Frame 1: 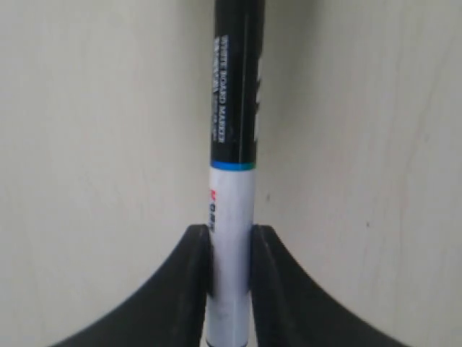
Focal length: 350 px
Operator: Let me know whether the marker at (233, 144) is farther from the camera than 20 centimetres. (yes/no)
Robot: No
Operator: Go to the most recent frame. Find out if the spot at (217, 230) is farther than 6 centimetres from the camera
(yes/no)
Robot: Yes
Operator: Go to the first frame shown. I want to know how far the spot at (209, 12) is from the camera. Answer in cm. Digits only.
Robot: 14.4
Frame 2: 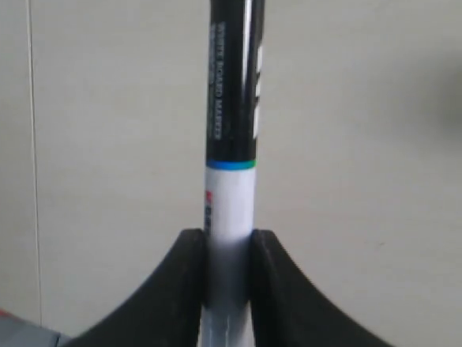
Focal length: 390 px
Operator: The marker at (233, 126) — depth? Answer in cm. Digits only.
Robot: 10.0
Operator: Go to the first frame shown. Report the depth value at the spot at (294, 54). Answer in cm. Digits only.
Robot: 13.7
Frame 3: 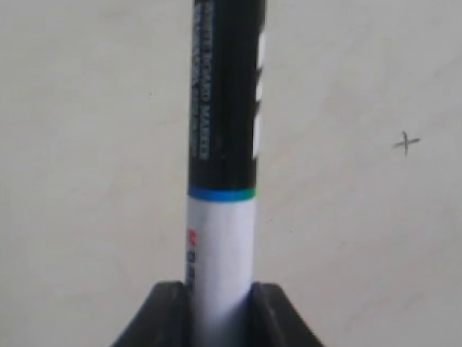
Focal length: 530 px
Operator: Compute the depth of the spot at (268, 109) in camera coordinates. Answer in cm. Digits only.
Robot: 21.6
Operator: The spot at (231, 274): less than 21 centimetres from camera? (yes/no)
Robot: Yes
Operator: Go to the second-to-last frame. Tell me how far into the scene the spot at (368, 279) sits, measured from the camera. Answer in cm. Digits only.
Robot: 29.3
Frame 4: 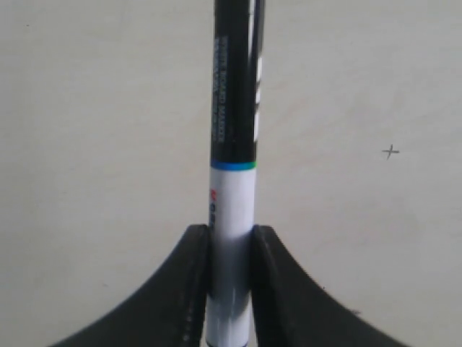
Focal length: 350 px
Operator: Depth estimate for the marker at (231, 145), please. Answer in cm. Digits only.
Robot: 10.1
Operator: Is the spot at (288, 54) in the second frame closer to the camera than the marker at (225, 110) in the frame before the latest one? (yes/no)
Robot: No
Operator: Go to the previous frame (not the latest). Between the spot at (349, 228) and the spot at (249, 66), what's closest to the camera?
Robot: spot at (249, 66)
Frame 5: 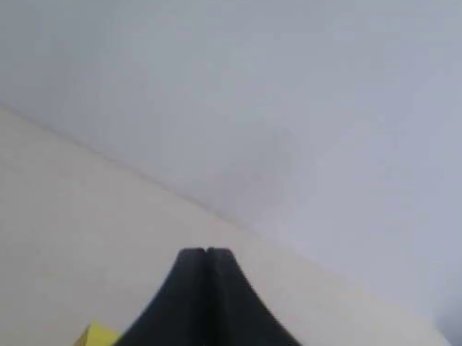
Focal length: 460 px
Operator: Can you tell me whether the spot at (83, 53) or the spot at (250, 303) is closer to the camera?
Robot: spot at (250, 303)
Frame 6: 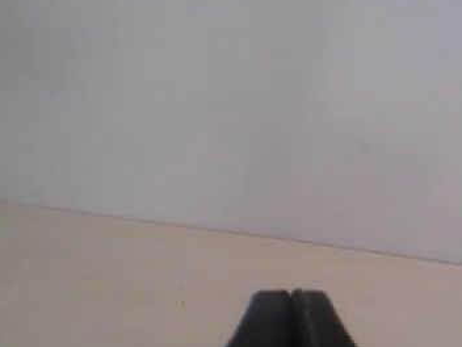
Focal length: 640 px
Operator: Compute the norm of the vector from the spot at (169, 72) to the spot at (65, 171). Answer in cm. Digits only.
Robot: 16.3
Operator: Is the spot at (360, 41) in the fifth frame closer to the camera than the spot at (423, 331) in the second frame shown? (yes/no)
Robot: No
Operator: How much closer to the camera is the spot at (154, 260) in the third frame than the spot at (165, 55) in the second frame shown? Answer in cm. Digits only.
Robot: 12.3
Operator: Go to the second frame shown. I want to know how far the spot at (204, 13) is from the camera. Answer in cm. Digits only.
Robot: 32.8
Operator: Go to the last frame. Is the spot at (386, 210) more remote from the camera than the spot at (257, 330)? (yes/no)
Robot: Yes
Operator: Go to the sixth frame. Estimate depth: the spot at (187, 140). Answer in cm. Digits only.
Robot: 69.3
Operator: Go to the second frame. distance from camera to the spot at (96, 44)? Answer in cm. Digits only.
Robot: 38.0
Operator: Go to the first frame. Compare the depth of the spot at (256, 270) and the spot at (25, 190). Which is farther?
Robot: spot at (25, 190)
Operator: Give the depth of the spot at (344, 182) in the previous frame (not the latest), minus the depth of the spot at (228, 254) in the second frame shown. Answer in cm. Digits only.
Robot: 71.2
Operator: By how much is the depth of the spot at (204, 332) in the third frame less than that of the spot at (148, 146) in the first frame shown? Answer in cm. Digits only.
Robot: 6.9
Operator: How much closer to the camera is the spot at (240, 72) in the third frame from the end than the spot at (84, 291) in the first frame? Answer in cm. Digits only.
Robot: 13.2
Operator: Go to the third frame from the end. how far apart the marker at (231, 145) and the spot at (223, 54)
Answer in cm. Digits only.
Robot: 2.5
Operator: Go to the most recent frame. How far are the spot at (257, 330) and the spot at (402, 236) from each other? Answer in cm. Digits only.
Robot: 66.1
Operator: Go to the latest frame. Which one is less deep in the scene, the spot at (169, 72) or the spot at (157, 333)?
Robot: spot at (157, 333)
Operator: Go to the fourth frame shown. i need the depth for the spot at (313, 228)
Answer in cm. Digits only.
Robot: 22.3
